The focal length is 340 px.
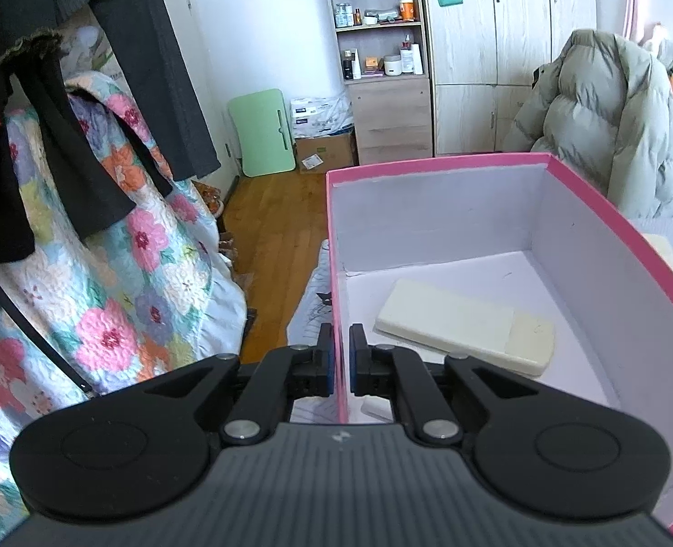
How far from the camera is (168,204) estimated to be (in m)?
0.869

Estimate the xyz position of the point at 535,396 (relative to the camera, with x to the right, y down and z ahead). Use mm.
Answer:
(46, 29, 65)

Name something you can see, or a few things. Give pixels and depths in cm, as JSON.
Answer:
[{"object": "pink cardboard box", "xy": [607, 213], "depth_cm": 18.3}]

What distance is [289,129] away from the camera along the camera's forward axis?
206.6cm

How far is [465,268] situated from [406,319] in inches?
3.79

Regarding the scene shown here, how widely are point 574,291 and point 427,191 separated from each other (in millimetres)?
158

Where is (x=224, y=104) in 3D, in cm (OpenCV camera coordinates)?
(-75.0, -110.7, 195.0)

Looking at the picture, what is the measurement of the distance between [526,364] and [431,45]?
69.16 inches

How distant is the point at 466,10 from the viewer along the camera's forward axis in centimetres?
123.8

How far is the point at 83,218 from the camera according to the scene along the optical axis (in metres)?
0.555

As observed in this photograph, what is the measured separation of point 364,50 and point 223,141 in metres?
1.067

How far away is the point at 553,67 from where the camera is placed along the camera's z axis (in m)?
0.837

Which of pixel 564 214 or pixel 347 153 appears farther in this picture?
pixel 347 153

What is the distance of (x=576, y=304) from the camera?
0.237 metres

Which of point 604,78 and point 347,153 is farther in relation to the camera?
point 347,153

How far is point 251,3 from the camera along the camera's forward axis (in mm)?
1497

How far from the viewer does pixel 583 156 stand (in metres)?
0.730

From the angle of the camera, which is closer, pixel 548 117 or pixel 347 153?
pixel 548 117
